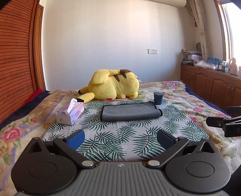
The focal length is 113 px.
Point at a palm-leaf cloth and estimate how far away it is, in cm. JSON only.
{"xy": [120, 135], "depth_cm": 40.1}
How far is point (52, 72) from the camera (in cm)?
163.7
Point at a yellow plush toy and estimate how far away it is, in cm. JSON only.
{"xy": [114, 86], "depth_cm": 80.7}
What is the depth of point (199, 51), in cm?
153.2
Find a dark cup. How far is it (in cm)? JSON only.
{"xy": [158, 98], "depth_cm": 64.9}
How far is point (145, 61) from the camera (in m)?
1.75
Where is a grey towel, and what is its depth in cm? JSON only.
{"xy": [130, 112], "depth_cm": 56.1}
